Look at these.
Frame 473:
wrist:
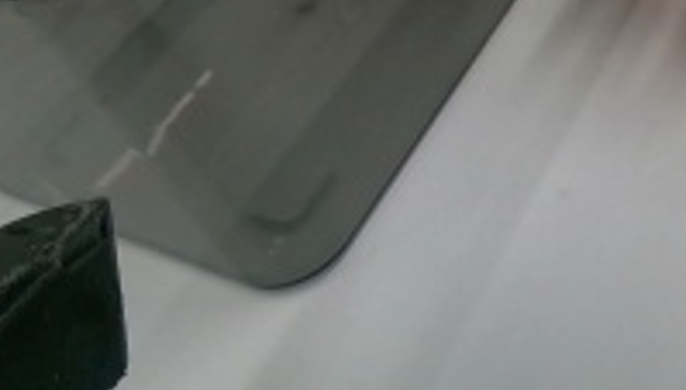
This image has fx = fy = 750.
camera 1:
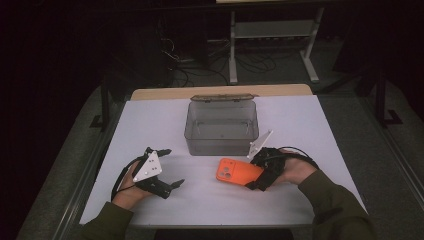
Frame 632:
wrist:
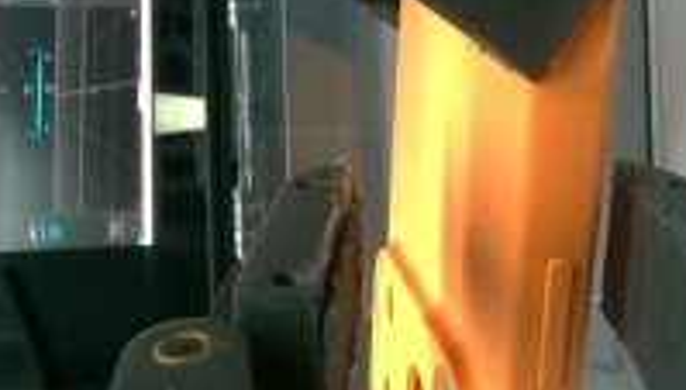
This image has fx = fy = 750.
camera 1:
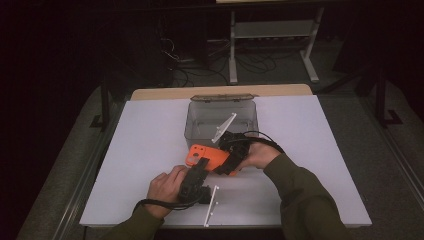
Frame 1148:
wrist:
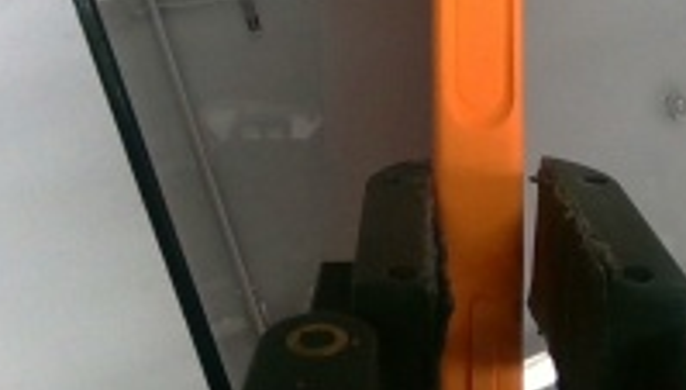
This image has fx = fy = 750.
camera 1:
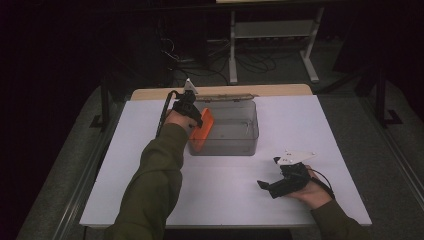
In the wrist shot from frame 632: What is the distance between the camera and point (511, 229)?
9.3 cm
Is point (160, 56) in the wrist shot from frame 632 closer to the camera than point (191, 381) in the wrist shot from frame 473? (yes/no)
No
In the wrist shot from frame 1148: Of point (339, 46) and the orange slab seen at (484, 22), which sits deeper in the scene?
Point (339, 46)
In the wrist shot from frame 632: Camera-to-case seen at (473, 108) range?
10.5 cm
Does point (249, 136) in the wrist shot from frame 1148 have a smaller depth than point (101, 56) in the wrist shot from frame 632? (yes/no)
Yes
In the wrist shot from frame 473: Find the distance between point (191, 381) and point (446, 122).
10.2 cm
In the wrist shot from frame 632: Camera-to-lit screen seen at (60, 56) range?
156.6 cm
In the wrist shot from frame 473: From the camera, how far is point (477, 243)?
19.0 cm
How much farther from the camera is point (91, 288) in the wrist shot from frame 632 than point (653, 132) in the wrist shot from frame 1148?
119.5 cm
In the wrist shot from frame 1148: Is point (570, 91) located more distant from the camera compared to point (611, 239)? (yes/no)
Yes
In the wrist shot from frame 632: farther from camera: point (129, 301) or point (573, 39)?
Point (129, 301)
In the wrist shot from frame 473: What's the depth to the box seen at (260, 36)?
16.3 cm
